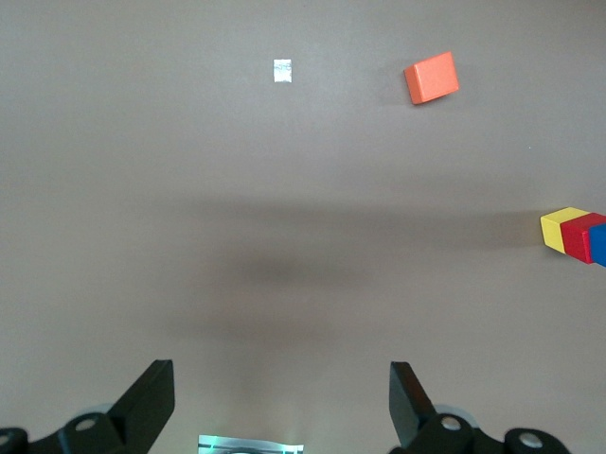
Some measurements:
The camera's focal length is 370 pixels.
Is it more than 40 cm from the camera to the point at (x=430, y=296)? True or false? true
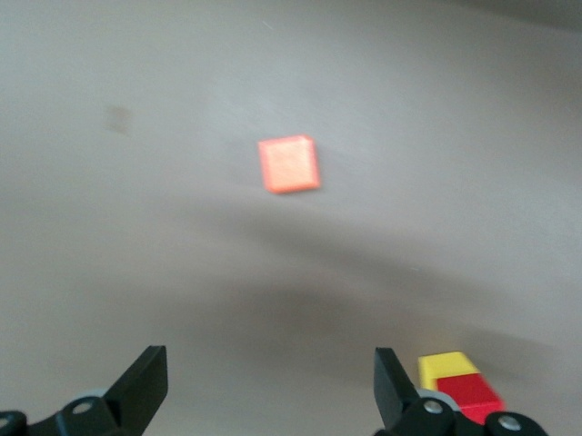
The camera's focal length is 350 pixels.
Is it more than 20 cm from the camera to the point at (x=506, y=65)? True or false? true
